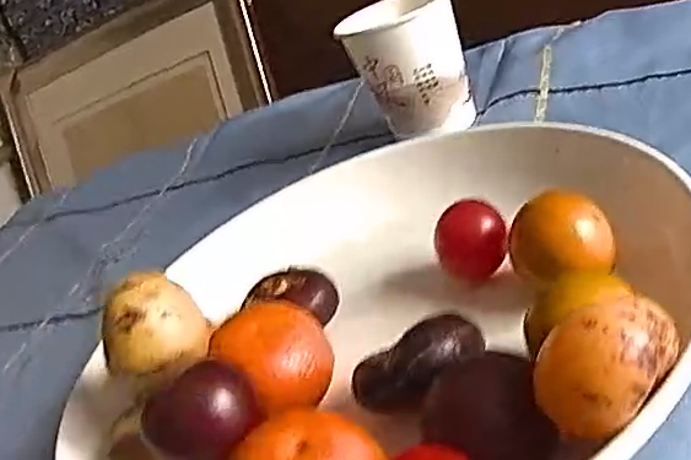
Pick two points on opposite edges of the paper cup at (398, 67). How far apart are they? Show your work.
Physical size ≈ 6.3 cm
Opposite edges: (360, 76), (463, 53)
Size in pixels = √((463 - 360)² + (76 - 53)²) = 106 px
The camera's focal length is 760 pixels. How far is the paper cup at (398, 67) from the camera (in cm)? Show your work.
Distance from the camera = focal length · physical size / size in pixels = 760 · 6.3 / 106 = 45.2 cm
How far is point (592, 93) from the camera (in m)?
0.43
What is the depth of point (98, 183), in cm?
65.4
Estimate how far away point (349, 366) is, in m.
0.30
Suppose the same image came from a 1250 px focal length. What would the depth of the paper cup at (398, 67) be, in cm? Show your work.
Distance from the camera = focal length · physical size / size in pixels = 1250 · 6.3 / 106 = 74.3 cm
